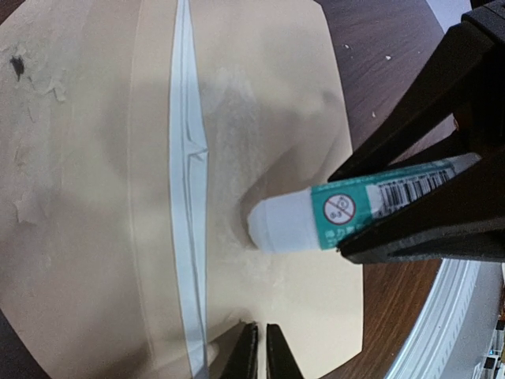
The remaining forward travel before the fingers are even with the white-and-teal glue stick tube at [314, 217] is 1 cm.
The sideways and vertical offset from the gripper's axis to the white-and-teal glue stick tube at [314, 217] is 2 cm to the right and 5 cm up.
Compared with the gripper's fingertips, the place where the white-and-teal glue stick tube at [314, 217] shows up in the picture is higher.
